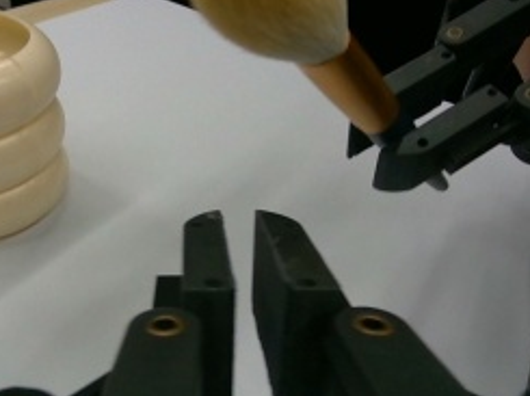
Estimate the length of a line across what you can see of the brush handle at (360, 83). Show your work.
Actual size ~ 1.2 cm
Endpoints: (335, 103), (378, 71)
Size in pixels = sqrt((378 - 335)**2 + (103 - 71)**2) = 54 px
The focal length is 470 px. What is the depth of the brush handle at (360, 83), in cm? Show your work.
Distance = focal length * actual size / size in pixels = 470 * 1.2 / 54 = 10.4 cm
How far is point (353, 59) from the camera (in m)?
0.101
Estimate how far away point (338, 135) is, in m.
0.392
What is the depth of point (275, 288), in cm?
8.5
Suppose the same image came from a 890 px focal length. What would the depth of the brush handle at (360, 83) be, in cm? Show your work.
Distance = focal length * actual size / size in pixels = 890 * 1.2 / 54 = 19.8 cm
